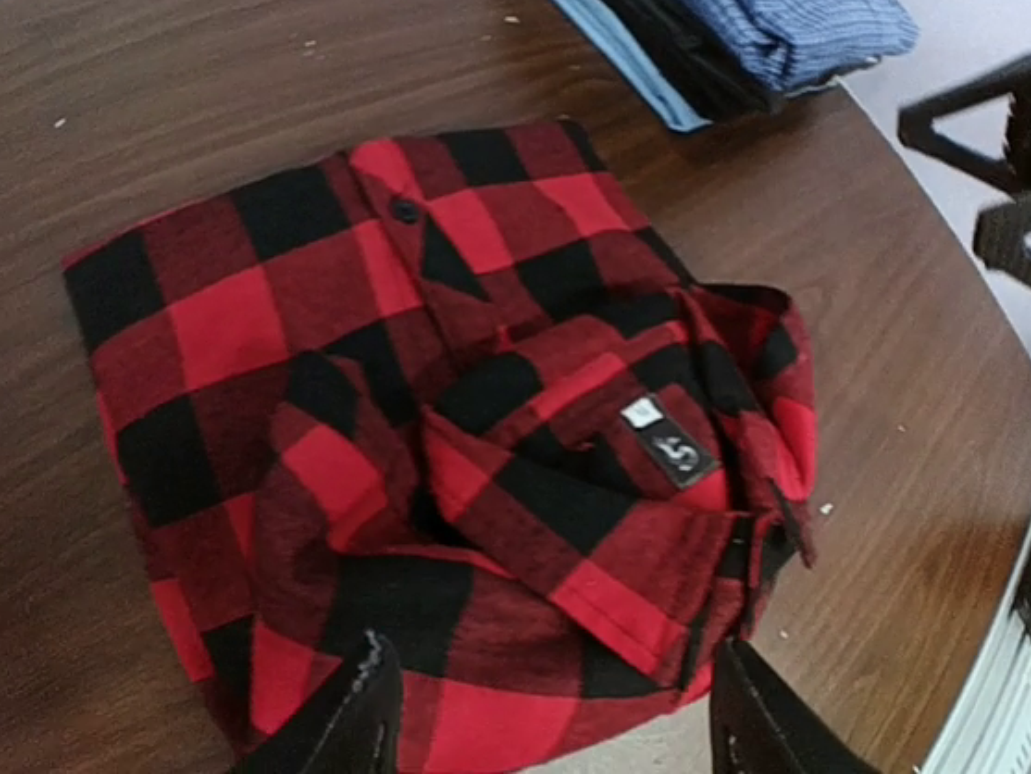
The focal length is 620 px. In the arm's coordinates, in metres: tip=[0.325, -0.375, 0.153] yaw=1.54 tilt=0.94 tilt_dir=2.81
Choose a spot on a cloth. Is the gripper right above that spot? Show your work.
Cloth: pixel (387, 365)
Going straight down, the gripper lands at: (449, 651)
Gap right in the image ≈ -0.021 m
Gap up in the image ≈ 0.099 m
Image right, in the arm's axes = (cos(yaw), sin(yaw)) = (cos(1.54), sin(1.54)) = (0.031, 1.000)
Image up, in the arm's axes = (-sin(yaw), cos(yaw)) = (-1.000, 0.031)
Move = gap right × image right + gap up × image up = -0.021 × (0.031, 1.000) + 0.099 × (-1.000, 0.031) = (-0.100, -0.018) m
Target = tip + move = (0.325, -0.375) + (-0.100, -0.018) = (0.225, -0.393) m
Distance to move = √((-0.100)² + (-0.018)²) = 0.102 m
Lined up (within 0.02 m)? 0.102 ≥ 0.02, so no
